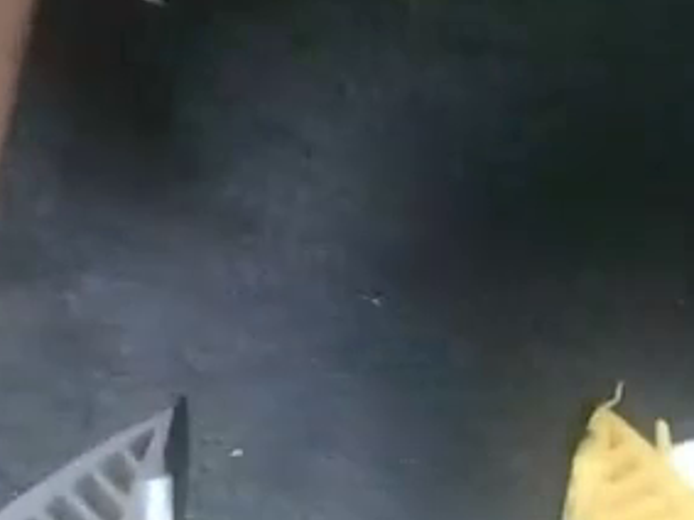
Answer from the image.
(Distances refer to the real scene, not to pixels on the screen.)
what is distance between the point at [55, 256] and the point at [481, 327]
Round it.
The point at [481, 327] lies at a distance from the point at [55, 256] of about 6 cm.

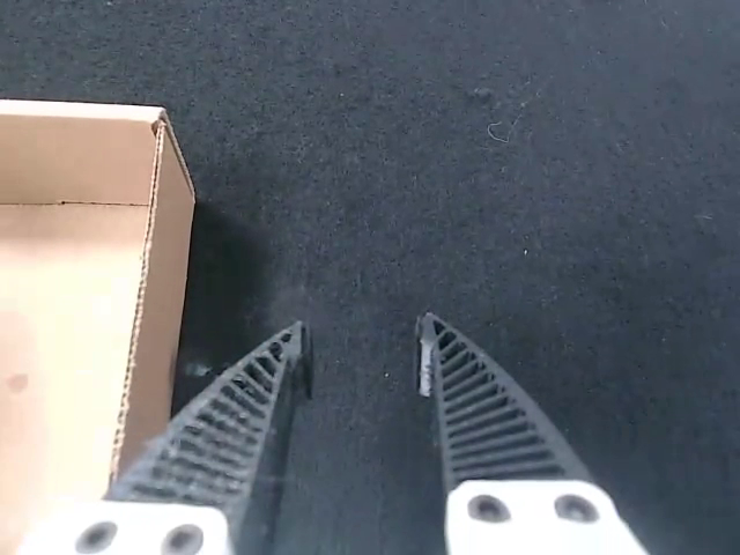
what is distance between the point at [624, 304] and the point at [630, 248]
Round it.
The point at [630, 248] lies at a distance from the point at [624, 304] of about 3 cm.

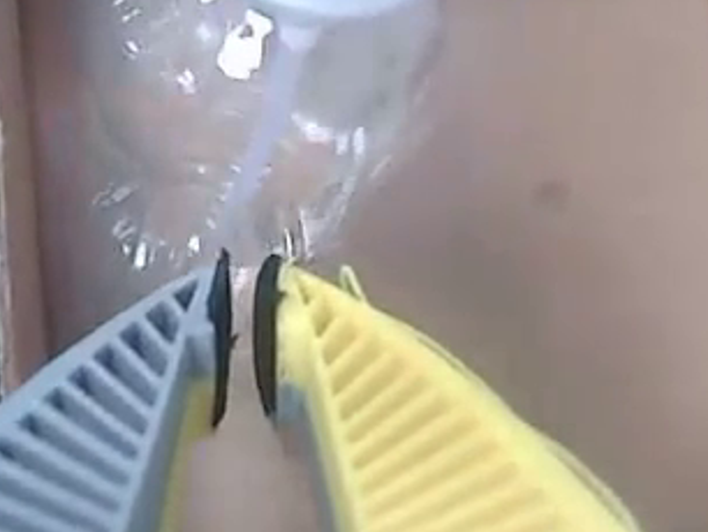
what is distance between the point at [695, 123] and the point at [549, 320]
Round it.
The point at [549, 320] lies at a distance from the point at [695, 123] of about 6 cm.

